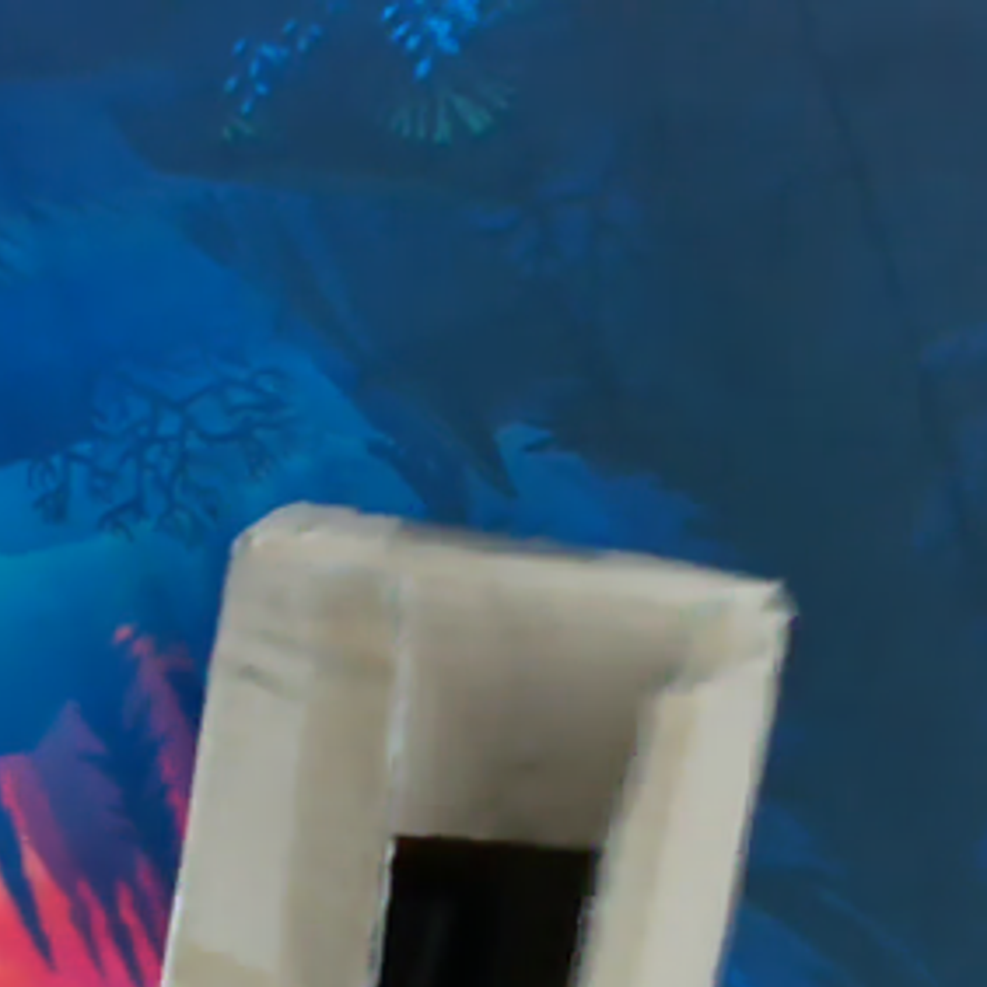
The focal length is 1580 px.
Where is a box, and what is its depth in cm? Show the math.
Position in the image: (484, 694)
Edge pixels: (196, 784), (738, 870)
Size in pixels = √((738 - 196)² + (870 - 784)²) = 549 px
Real size ≈ 10.9 cm
Distance from the camera = focal length × real size / size in pixels = 1580 × 10.9 / 549 = 31.4 cm
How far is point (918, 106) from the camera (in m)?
0.438
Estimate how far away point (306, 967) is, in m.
0.296
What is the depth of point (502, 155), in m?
0.438
